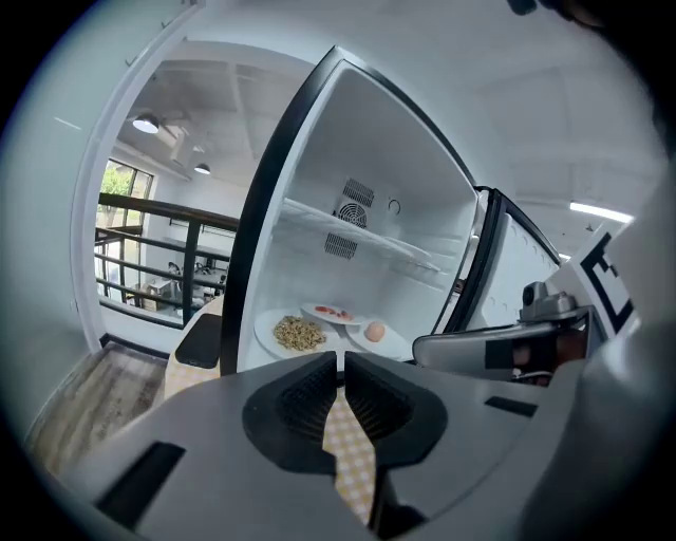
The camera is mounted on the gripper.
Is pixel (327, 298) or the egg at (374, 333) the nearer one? the egg at (374, 333)
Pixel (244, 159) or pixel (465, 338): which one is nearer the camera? pixel (465, 338)
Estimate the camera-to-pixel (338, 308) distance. 16.9 inches
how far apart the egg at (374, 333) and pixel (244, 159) 199.3 inches
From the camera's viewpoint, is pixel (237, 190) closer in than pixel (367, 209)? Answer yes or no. no
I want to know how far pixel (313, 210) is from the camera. 7.3 inches
